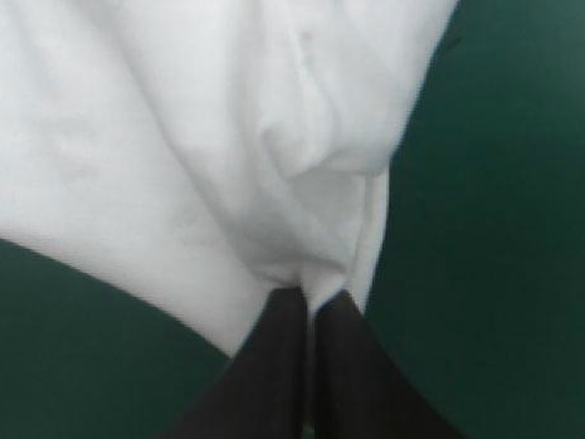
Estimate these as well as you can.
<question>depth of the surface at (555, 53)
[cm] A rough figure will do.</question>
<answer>around 12 cm</answer>
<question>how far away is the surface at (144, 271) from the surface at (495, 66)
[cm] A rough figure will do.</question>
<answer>around 9 cm</answer>
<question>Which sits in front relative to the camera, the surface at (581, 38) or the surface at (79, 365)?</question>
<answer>the surface at (581, 38)</answer>
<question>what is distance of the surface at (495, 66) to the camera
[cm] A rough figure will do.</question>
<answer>around 12 cm</answer>
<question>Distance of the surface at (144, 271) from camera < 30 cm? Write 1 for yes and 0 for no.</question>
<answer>1</answer>
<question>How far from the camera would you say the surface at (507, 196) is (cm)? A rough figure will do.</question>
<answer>around 13 cm</answer>
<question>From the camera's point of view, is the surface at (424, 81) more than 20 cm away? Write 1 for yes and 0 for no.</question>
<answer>0</answer>
